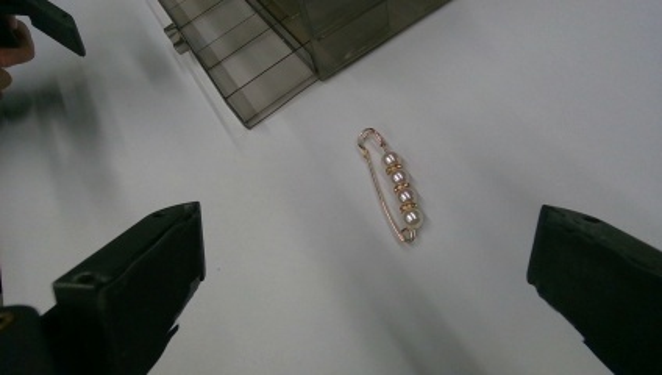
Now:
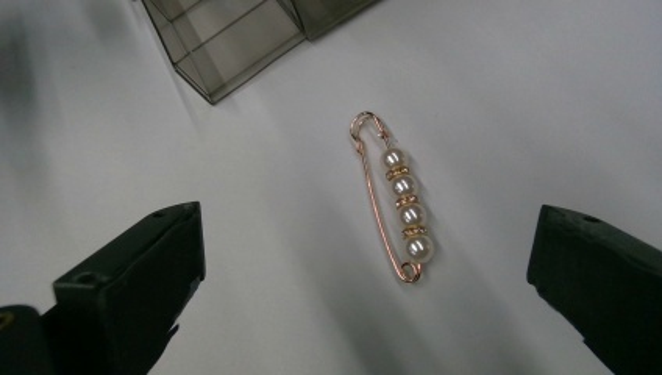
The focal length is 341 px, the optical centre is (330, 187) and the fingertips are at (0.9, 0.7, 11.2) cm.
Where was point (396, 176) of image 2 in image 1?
[393, 170]
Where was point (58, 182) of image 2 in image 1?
[124, 191]
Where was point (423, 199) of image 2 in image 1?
[414, 186]
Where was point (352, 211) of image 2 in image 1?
[362, 198]
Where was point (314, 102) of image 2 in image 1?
[328, 124]
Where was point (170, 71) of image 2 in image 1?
[215, 105]
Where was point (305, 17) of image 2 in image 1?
[319, 64]
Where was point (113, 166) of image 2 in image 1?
[169, 178]
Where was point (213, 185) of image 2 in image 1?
[251, 188]
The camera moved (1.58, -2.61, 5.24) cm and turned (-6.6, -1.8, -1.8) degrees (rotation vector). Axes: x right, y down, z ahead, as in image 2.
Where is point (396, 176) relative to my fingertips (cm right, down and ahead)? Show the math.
In image 1: (393, 170)
Lens distortion: small
Corrected for the turn = (393, 170) rotated by (6.6, 1.8, 1.8) degrees = (406, 132)
Disparity in y = 132 - 176 = -44 px
Pixels from centre = 132 - 187 = -55 px
Depth = (focal length × move down - pixels from centre × move ahead) / disparity = (341 × (-2.61) - (-55) × 5.24) / (-44) = (-890.01 - (-288.2)) / (-44) = -601.81 / (-44) = 13.7 cm
Right of the camera = (x - centre x) × depth / focal length = (396 - 330) × 13.7 / 341 = 2.7 cm
Down from the camera = (y - centre y) × depth / focal length = (176 - 187) × 13.7 / 341 = -0.4 cm
From the fingertips = (right, down, depth) - fingertips = (2.7, -0.4, 13.7) - (0.9, 0.7, 11.2) = (1.8, -1.1, 2.5) cm
Between the fingers? no
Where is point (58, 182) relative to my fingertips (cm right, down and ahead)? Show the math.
In image 1: (124, 191)
Lens distortion: small
Corrected for the turn = (124, 191) rotated by (6.6, 1.8, 1.8) degrees = (138, 146)
Disparity in x = 138 - 58 = 80 px
Pixels from centre = 138 - 330 = -192 px
Depth = (focal length × move right - pixels from centre × move ahead) / disparity = (341 × 1.58 - (-192) × 5.24) / 80 = (538.78 - (-1006.08)) / 80 = 1544.86 / 80 = 19.3 cm
Right of the camera ≈ -15.6 cm
Down from the camera ≈ -0.3 cm
From the fingertips = (right, down, depth) - fingertips = (-15.6, -0.3, 19.3) - (0.9, 0.7, 11.2) = (-16.5, -1.0, 8.1) cm
Between the fingers? no
